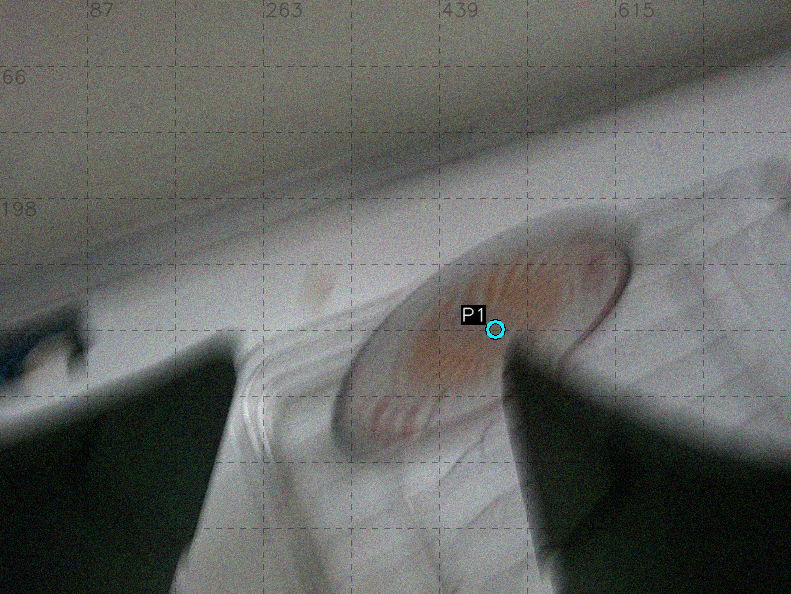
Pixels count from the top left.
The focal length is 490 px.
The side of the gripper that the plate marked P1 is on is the right.
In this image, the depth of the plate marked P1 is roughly 24.3 cm.
